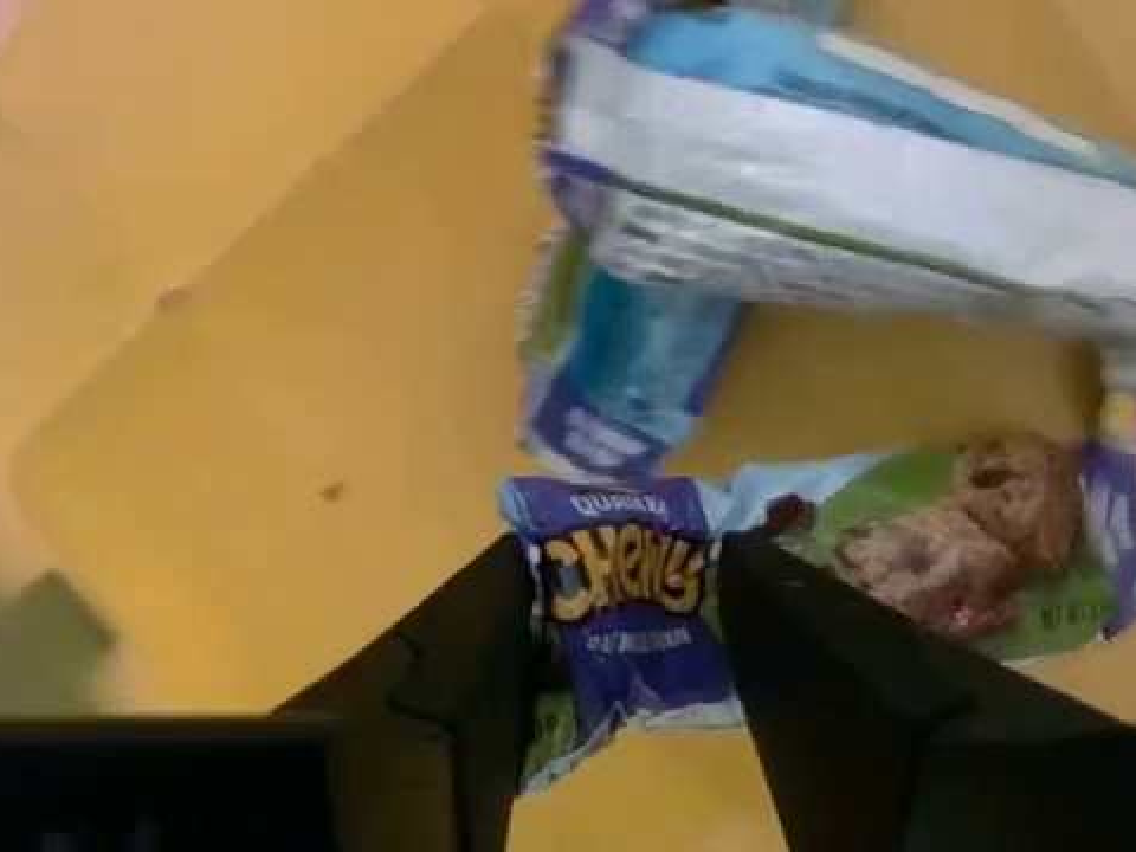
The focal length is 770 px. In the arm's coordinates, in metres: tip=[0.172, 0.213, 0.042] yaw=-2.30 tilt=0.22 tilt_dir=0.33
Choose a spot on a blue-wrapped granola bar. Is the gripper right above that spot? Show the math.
Blue-wrapped granola bar: pixel (628, 602)
Where the gripper would land: (630, 561)
Gap right in the picture ≈ 0.001 m
Gap up in the picture ≈ 0.000 m
Picture right, in the arm's axes = (cos(yaw), sin(yaw)) = (cos(-2.30), sin(-2.30)) = (-0.666, -0.746)
Picture up, in the arm's axes = (-sin(yaw), cos(yaw)) = (0.746, -0.666)
Move = gap right × picture right + gap up × picture up = 0.001 × (-0.666, -0.746) + 0.000 × (0.746, -0.666) = (-0.001, -0.001) m
Goal = tip + move = (0.172, 0.213) + (-0.001, -0.001) = (0.171, 0.212) m
Distance to move = √((-0.001)² + (-0.001)²) = 0.001 m
Lined up (within 0.02 m)? 0.001 < 0.02, so yes
